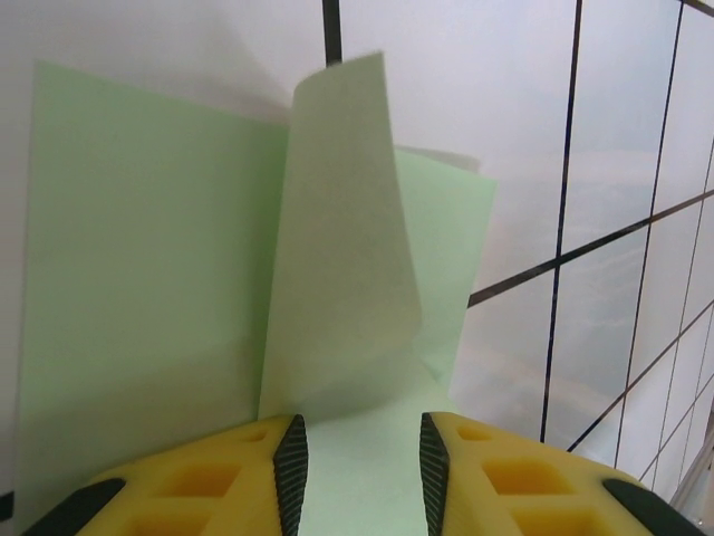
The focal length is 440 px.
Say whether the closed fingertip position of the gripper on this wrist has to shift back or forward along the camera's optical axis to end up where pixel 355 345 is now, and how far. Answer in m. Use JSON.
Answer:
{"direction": "forward", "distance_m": 0.019}

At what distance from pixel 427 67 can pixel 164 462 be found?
3.73 inches

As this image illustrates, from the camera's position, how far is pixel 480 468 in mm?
67

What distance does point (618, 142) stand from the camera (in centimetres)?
17.8

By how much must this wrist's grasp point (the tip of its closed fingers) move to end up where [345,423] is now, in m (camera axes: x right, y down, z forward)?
(-0.004, 0.006, 0.022)

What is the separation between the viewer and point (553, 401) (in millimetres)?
185

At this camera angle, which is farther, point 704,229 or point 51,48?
point 704,229

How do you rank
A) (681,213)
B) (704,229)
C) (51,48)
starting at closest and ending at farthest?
(51,48) → (681,213) → (704,229)

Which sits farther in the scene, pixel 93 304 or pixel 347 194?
pixel 347 194

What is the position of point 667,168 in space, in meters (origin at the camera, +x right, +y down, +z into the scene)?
(0.162, -0.053, 0.226)

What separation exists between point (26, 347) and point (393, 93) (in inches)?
3.16

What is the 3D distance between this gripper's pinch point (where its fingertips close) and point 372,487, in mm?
42

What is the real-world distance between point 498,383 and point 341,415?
6.3 cm

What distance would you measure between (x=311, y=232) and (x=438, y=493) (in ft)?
0.188

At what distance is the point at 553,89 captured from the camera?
13.8cm

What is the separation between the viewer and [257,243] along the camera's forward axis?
0.264 feet

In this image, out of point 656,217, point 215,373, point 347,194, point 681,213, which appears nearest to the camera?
point 215,373

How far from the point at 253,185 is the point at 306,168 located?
0.018m

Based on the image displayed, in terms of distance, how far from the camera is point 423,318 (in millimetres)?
124

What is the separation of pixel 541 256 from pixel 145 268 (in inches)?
5.08

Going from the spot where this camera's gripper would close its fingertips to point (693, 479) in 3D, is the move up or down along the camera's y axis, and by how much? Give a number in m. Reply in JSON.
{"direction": "down", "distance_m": 0.194}

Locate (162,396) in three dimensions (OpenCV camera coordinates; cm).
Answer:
(-3.3, 2.1, 7.4)

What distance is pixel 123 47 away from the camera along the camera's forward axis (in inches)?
2.40

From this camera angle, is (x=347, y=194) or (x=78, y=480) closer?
(x=78, y=480)

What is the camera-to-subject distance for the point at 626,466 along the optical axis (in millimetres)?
288

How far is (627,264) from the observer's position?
213 millimetres

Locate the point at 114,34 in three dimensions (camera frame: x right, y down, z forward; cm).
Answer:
(-3.3, -3.3, 6.0)
